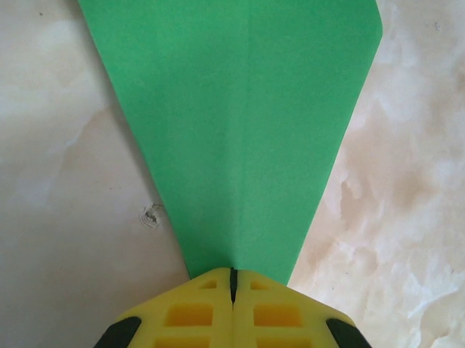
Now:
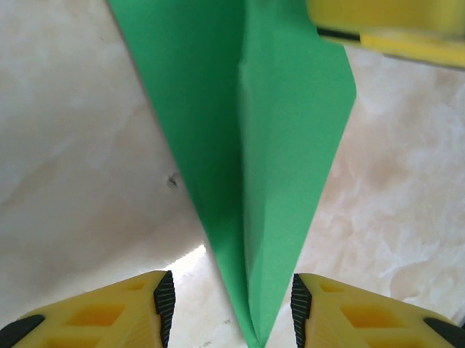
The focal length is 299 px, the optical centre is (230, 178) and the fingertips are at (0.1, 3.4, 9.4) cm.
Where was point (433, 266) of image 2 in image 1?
[463, 297]
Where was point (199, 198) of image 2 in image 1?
[189, 238]
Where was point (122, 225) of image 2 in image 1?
[76, 285]
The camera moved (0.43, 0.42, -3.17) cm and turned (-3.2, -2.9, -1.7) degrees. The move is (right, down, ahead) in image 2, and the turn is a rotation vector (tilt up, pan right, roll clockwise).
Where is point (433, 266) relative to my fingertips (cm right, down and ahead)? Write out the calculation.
Match in image 1: (463, 297)
Lens distortion: small
Corrected for the turn = (463, 297) rotated by (3.2, 2.9, 1.7) degrees = (479, 290)
Shift in x = 479 - 433 = 46 px
Pixels from centre = 479 - 230 = 249 px
Depth = (focal length * move right - pixels from centre * move ahead) / shift = (299 * 0.43 - 249 * (-3.17)) / 46 = (128.57 - (-789.33)) / 46 = 917.9 / 46 = 20.0 cm
Right of the camera: about 13.8 cm
Down from the camera: about 6.0 cm
Offset = (right, down, depth) - fingertips = (13.8, 6.0, 20.0) - (0.1, 3.4, 9.4) = (13.7, 2.6, 10.6) cm
If I closed now, would that point be between the fingertips? no
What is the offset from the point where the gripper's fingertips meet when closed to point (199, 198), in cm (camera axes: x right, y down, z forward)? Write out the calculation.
Match in image 1: (189, 238)
Lens distortion: small
Corrected for the turn = (189, 238) rotated by (3.2, 2.9, 1.7) degrees = (203, 220)
Shift in y = 220 - 198 = 22 px
Pixels from centre = 220 - 178 = 42 px
Depth = (focal length * move down - pixels from centre * move ahead) / shift = (299 * 0.42 - 42 * (-3.17)) / 22 = (125.58 - (-133.14)) / 22 = 258.72 / 22 = 11.8 cm
Right of the camera = (x - centre x) * depth / focal length = (199 - 230) * 11.8 / 299 = -1.2 cm
Down from the camera = (y - centre y) * depth / focal length = (198 - 178) * 11.8 / 299 = 0.8 cm
Offset = (right, down, depth) - fingertips = (-1.2, 0.8, 11.8) - (0.1, 3.4, 9.4) = (-1.3, -2.6, 2.4) cm
If I closed now, would that point be between the fingertips? no
